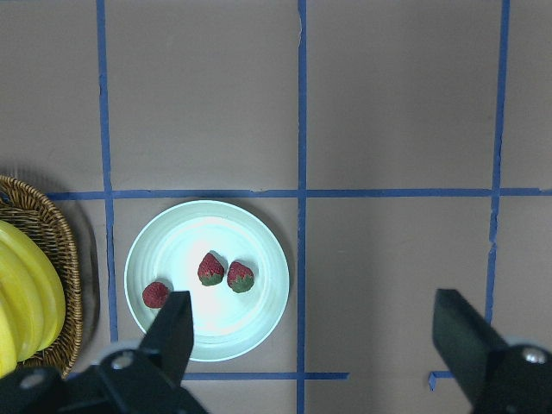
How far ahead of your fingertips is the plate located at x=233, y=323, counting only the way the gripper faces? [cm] 32.0 centimeters
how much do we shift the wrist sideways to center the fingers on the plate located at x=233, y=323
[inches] 3.2 inches left
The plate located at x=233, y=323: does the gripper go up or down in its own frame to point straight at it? down
